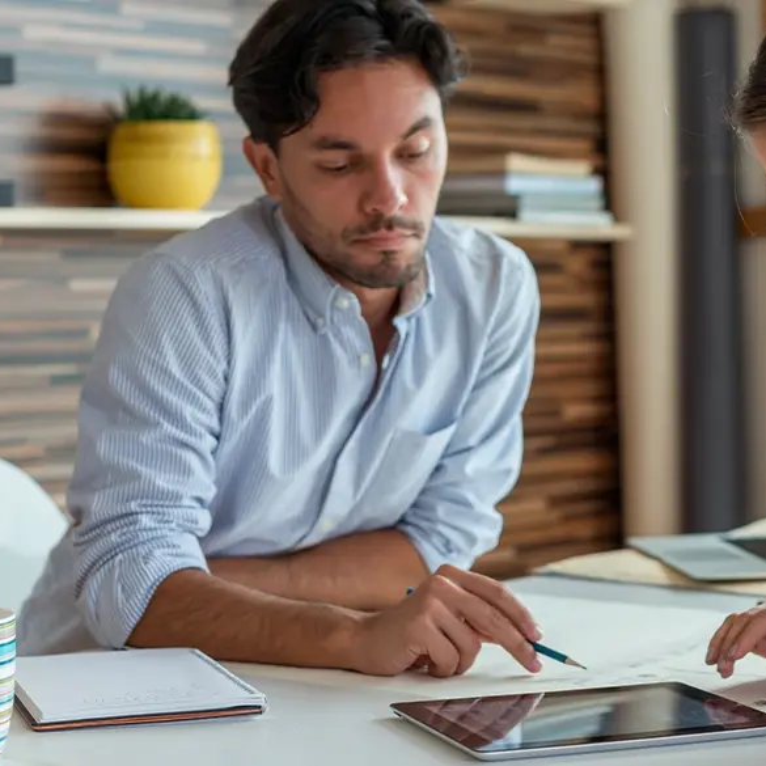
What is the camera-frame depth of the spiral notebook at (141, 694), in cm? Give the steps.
Opposite edges: (15, 705), (255, 688)
Real size parallel to the image plane: about 19.9 cm
Size in pixels = sqrt((255 - 15)^2 + (705 - 688)^2) = 241 px
Focal length: about 1560 px
Depth = focal length * real size / size in pixels = 1560 * 19.9 / 241 = 128.8 cm
